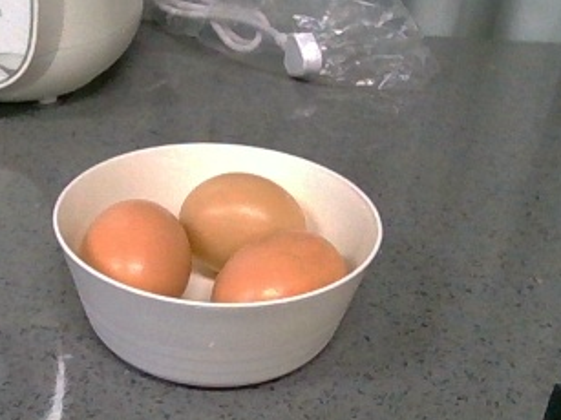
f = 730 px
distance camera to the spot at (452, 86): 56.2cm
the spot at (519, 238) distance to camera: 36.5cm
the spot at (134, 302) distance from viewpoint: 21.8cm
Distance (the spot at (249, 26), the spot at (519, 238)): 31.3cm
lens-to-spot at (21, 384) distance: 23.9cm
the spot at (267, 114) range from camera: 48.5cm
